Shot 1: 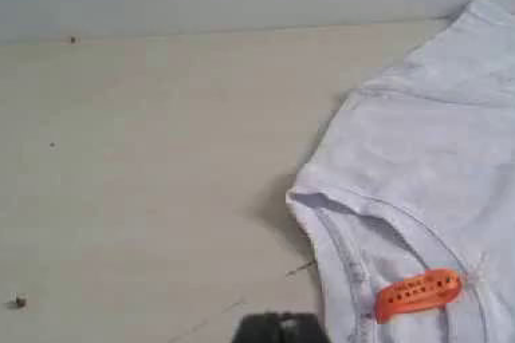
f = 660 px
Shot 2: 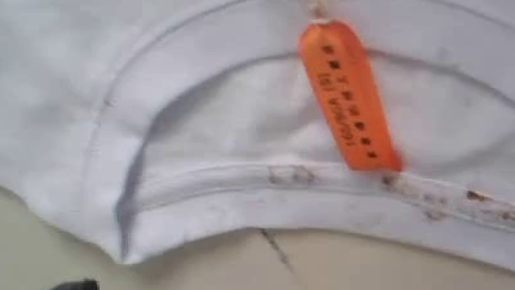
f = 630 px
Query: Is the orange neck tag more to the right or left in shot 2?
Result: right
